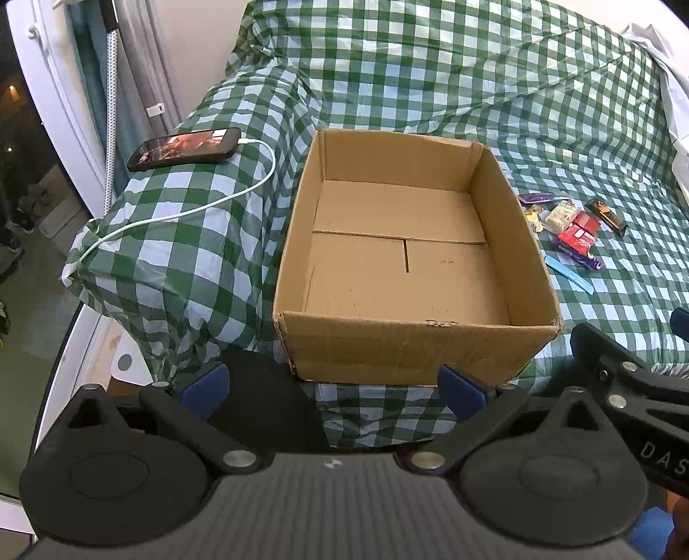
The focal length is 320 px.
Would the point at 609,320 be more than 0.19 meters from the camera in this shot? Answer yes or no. Yes
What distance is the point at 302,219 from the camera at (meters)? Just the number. 0.380
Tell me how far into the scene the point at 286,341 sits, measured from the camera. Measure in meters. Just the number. 0.292
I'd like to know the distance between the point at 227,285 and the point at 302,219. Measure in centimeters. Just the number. 12.1
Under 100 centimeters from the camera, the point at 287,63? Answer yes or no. Yes
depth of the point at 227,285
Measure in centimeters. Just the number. 32.9
